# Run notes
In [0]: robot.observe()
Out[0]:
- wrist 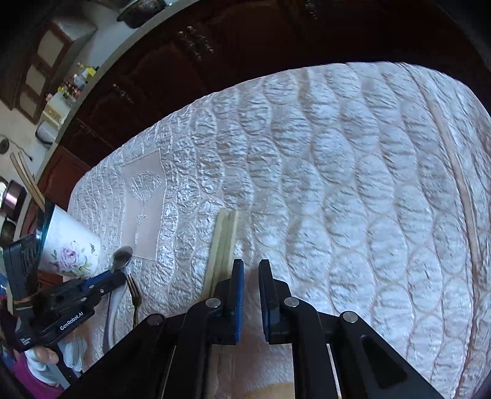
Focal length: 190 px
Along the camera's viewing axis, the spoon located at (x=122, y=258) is 205 mm out.
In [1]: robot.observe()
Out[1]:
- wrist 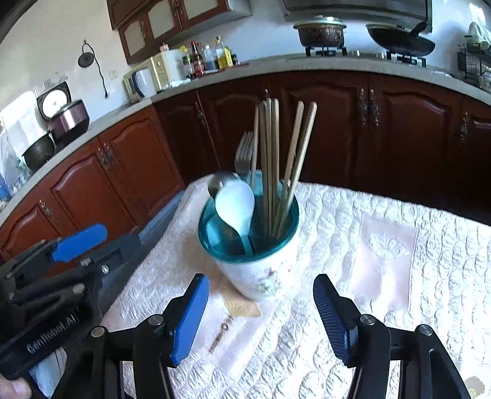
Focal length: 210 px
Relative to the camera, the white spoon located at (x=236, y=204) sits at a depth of 264 mm.
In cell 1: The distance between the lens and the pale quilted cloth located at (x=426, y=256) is 227 mm.
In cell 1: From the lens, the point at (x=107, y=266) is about 106 mm away.
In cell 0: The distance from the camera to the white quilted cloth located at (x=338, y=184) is 127 mm.
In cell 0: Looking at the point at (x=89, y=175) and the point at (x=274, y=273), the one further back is the point at (x=89, y=175).
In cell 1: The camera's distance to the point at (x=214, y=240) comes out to 259 mm.
